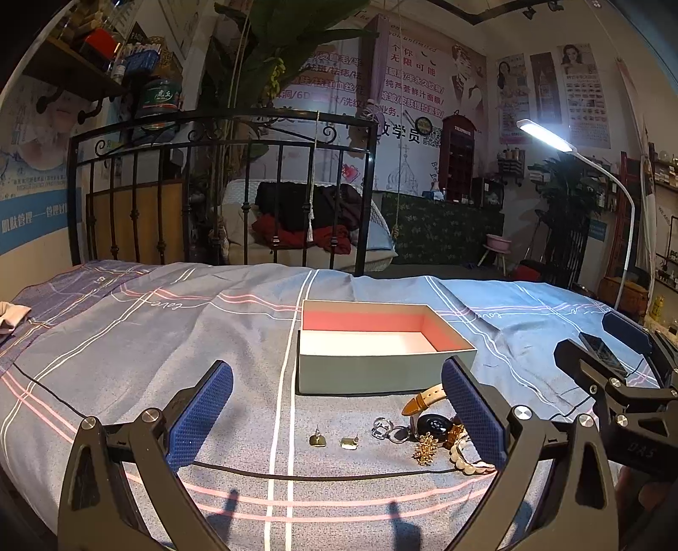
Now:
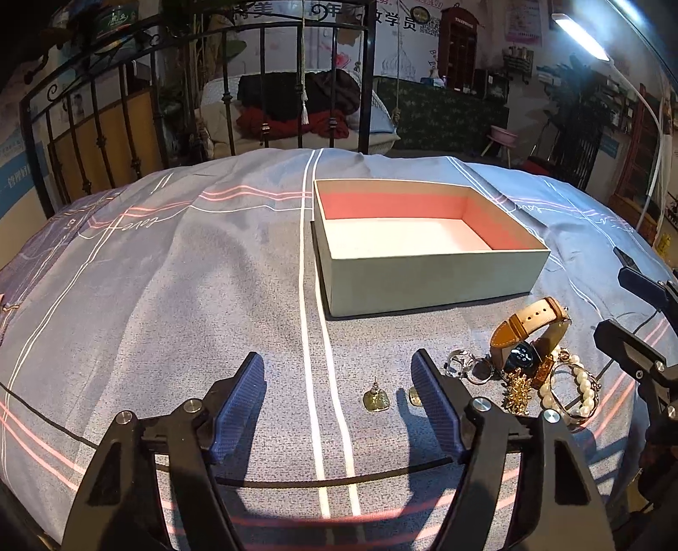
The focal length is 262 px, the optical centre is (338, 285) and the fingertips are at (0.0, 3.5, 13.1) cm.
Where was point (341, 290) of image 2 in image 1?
[305, 376]
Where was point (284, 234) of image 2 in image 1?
[277, 338]
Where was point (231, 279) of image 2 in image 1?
[236, 361]
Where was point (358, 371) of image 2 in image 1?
[309, 424]
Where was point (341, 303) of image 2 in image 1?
[305, 385]
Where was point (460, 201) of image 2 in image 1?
[419, 317]
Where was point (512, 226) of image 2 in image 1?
[453, 334]
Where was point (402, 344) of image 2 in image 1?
[344, 413]
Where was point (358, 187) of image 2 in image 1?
[335, 308]
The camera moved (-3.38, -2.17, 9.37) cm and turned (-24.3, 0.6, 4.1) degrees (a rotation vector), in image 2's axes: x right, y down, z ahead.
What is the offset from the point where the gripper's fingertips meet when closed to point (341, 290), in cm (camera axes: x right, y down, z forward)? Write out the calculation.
Same point in image 1: (305, 376)
Lens distortion: small
Corrected for the turn = (305, 376) rotated by (24.3, -0.6, -4.1) degrees = (306, 264)
Parallax in x = 306 - 341 = -35 px
Pixels from centre = 306 - 338 = -32 px
Depth = (focal length · move right - pixels from centre · move ahead) / parallax = (262 · (-3.38) - (-32) · 9.37) / (-35) = (-885.56 - (-299.84)) / (-35) = -585.72 / (-35) = 16.7 cm
Right of the camera = (x - centre x) · depth / focal length = (341 - 338) · 16.7 / 262 = 0.2 cm
Down from the camera = (y - centre y) · depth / focal length = (290 - 285) · 16.7 / 262 = 0.3 cm
Offset = (right, down, depth) - fingertips = (0.2, 0.3, 16.7) - (0.0, 3.5, 13.1) = (0.2, -3.2, 3.6) cm
Is that point where the fingertips would close? no
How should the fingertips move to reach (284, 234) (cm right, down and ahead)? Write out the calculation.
Same point in image 1: (277, 338)
Lens distortion: too large to triangulate
Depth by eye ≈ 25.3 cm
Right of the camera ≈ -5.4 cm
Down from the camera ≈ -5.1 cm
Offset = (right, down, depth) - fingertips = (-5.4, -5.1, 25.3) - (0.0, 3.5, 13.1) = (-5.4, -8.6, 12.2) cm
Is that point where the fingertips would close? no
